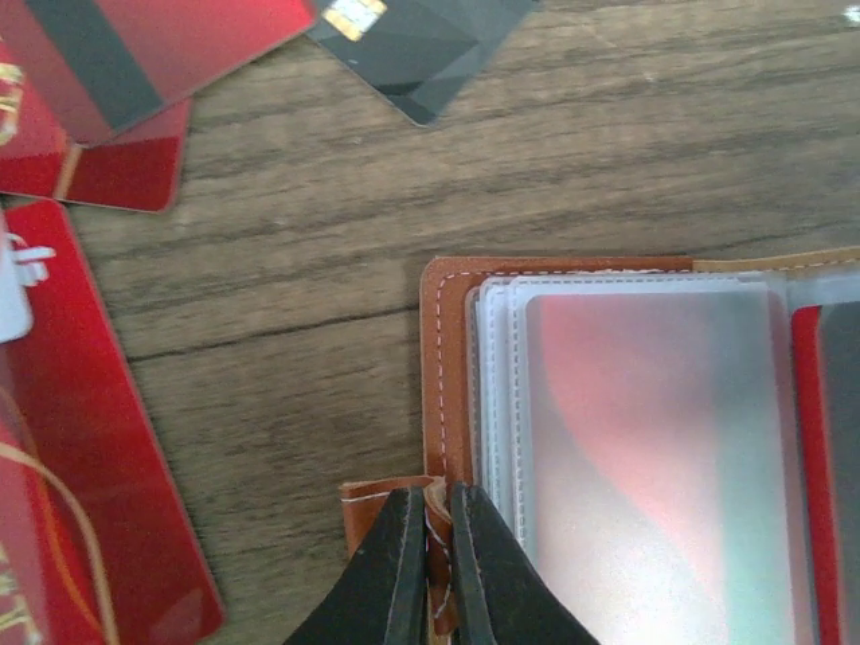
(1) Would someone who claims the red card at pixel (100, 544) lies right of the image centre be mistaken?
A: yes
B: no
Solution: A
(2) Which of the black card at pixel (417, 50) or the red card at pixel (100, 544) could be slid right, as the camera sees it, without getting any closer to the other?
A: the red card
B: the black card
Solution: B
